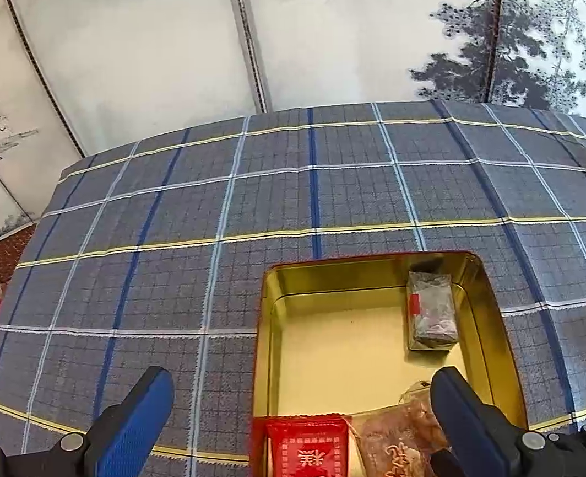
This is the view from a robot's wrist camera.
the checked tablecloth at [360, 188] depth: 379 millimeters
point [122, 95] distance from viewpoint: 646 millimeters
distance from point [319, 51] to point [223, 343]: 573 millimeters
